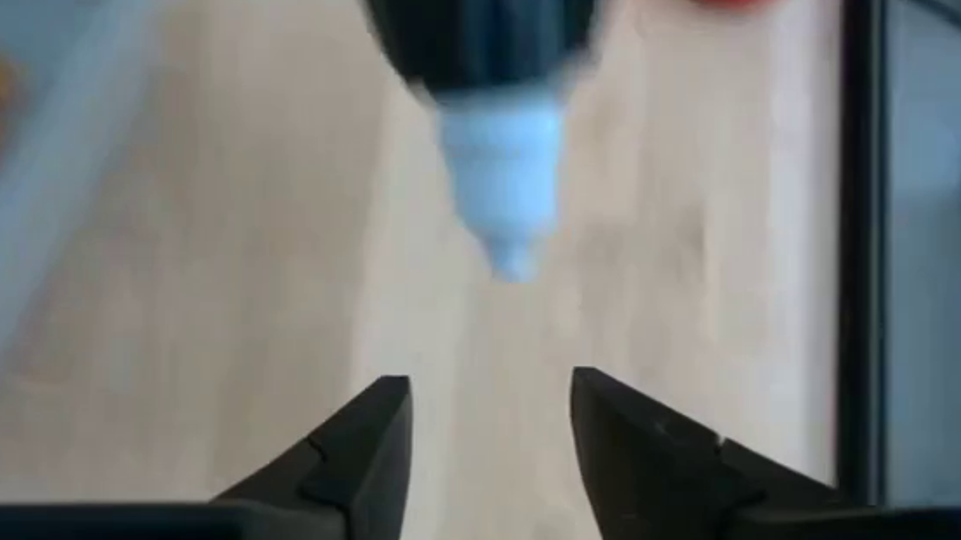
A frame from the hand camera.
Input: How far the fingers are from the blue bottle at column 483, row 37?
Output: 2.6 in.
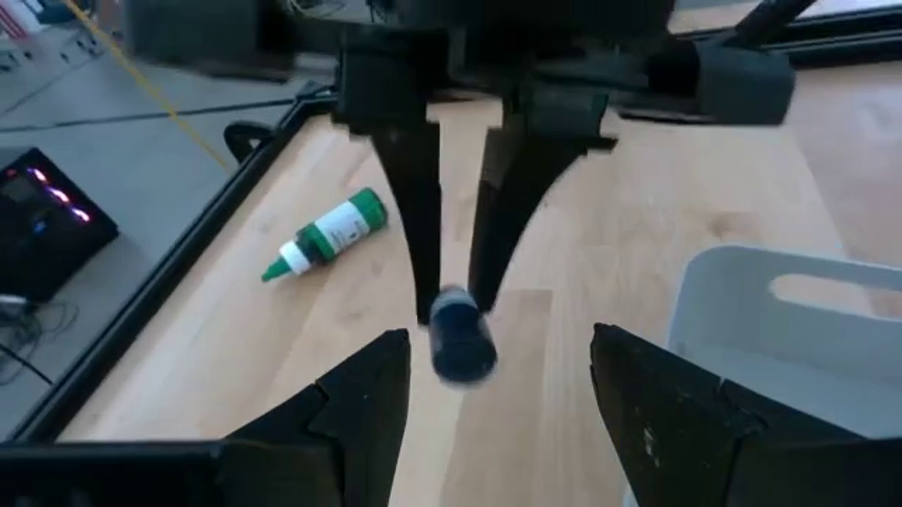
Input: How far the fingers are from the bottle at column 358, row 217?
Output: 11.9 in.
